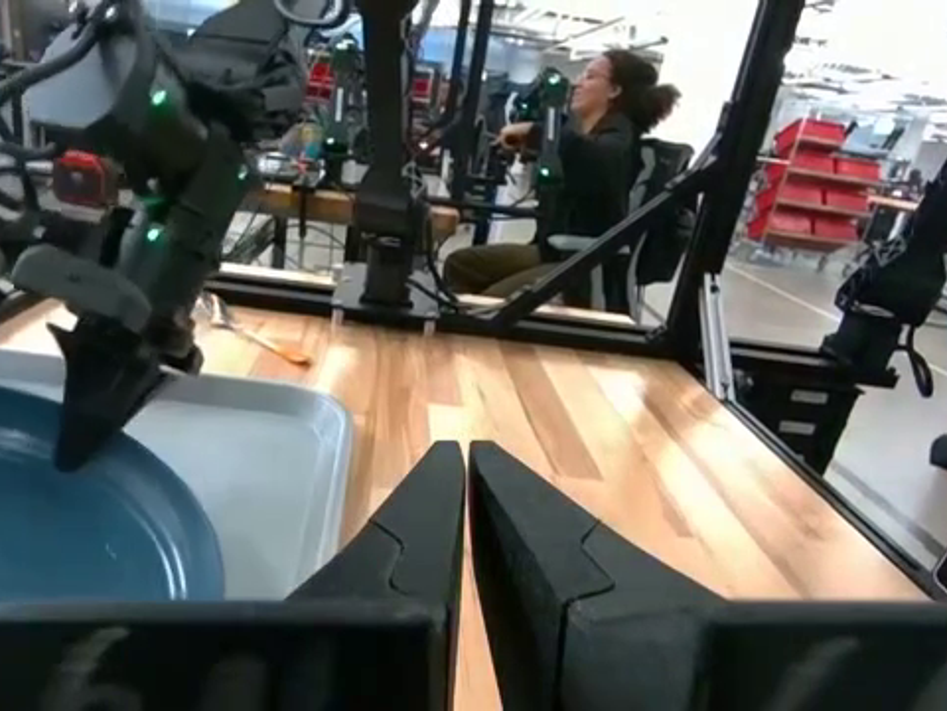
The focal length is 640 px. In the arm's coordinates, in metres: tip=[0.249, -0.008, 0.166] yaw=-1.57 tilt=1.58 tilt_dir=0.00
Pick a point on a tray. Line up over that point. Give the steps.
Tray: pixel (247, 435)
Spot straight below the gripper: below the picture
Gap right in the picture ≈ -0.112 m
Gap up in the picture ≈ 0.336 m
Picture right, in the arm's axes = (cos(yaw), sin(yaw)) = (cos(-1.57), sin(-1.57)) = (0.001, -1.000)
Picture up, in the arm's axes = (-sin(yaw), cos(yaw)) = (1.000, 0.001)
Move = gap right × picture right + gap up × picture up = -0.112 × (0.001, -1.000) + 0.336 × (1.000, 0.001) = (0.336, 0.112) m
Target = tip + move = (0.249, -0.008) + (0.336, 0.112) = (0.585, 0.104) m
Distance to move = √(0.336² + 0.112²) = 0.354 m
Lined up before moving (within 0.02 m)? 0.354 ≥ 0.02, so no
